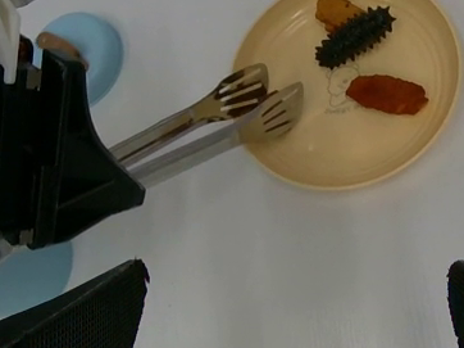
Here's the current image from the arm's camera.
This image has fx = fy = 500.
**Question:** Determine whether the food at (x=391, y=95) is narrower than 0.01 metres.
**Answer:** No.

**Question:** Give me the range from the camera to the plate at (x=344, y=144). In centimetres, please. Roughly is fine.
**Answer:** 43 centimetres.

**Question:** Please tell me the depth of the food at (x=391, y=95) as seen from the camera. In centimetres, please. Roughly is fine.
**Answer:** 41 centimetres.

